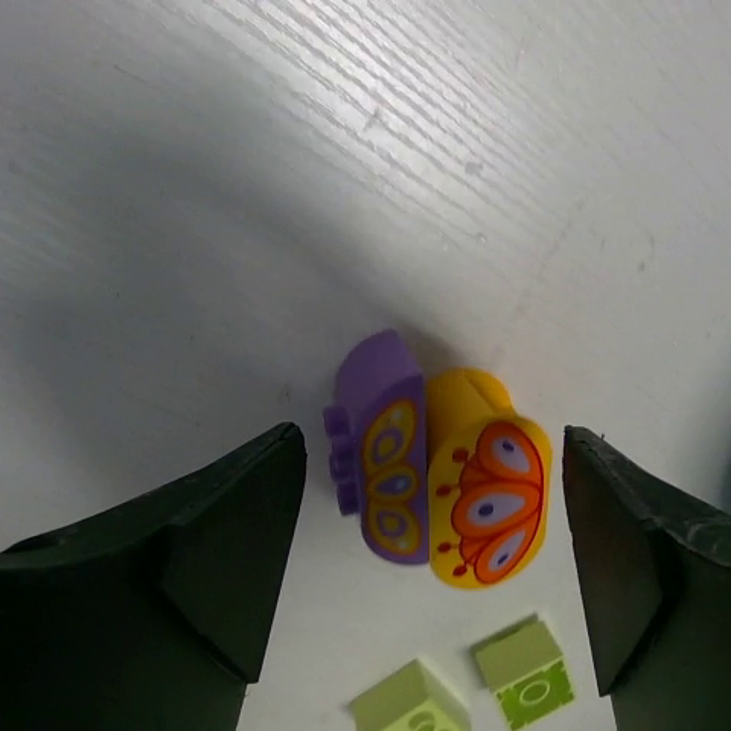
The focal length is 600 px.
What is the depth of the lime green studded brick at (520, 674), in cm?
23.5
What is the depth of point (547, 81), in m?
0.16
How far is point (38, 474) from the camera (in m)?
0.16
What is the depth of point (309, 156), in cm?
15.1
